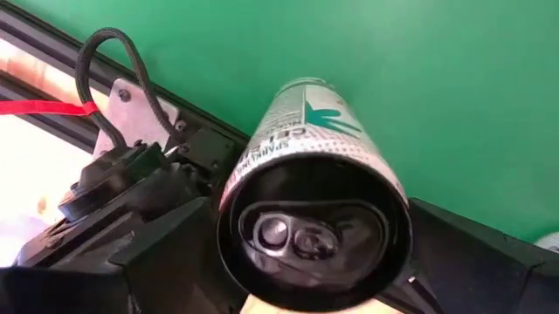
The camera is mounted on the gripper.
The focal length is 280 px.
To get the slim cylindrical can straight ahead of the gripper, up or down in its camera view?

Up.

camera to the slim cylindrical can distance pls
Answer in mm.

~80mm.

